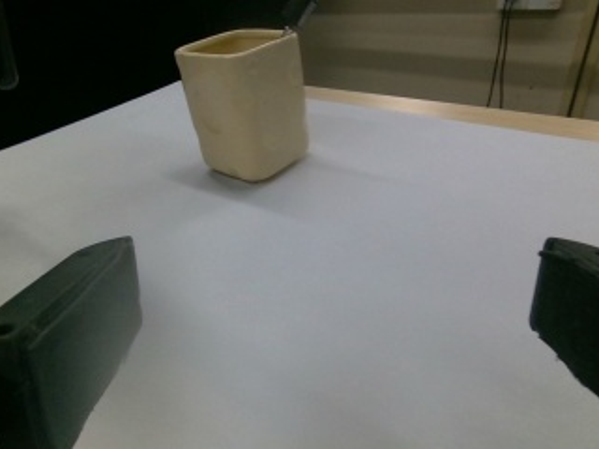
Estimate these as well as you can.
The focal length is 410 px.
In this picture, how far from the camera is the point at (x=103, y=186)?
Answer:
roughly 38.4 cm
which is deeper the point at (x=476, y=257) or the point at (x=163, y=98)
Answer:
the point at (x=163, y=98)
Depth check: is the point at (x=364, y=307) in front of the point at (x=395, y=408) from the camera's point of view? Reply YES or NO.
Answer:
NO
I need to know if the point at (x=586, y=305) is closer than 4 cm to the camera. Reply YES or NO.
Answer:
NO
camera to the point at (x=388, y=242) distance pls
Answer:
roughly 26.7 cm
